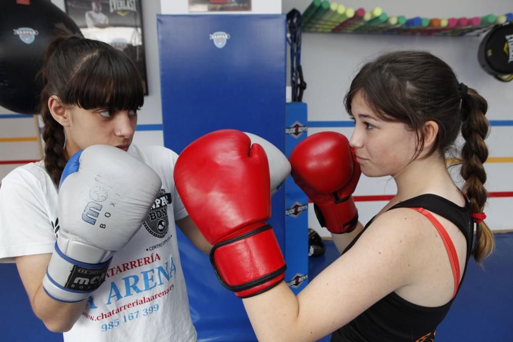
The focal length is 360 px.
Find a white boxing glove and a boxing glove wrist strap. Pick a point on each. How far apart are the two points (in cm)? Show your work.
White boxing glove: pixel (96, 217), depth: about 58.0 cm
Boxing glove wrist strap: pixel (249, 261), depth: about 57.4 cm
Offset in the image plane: about 25.4 cm
Depth offset = 58.0 - 57.4 = 0.6 cm
Total distance = sqrt(offset in the image plane^2 + depth offset^2) = sqrt(25.4^2 + 0.6^2) = 25.4 cm
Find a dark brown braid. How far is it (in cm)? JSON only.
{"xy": [476, 166], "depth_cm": 71.7}
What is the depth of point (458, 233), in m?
0.606
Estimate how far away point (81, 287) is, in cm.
58.0
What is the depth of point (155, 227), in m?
0.755
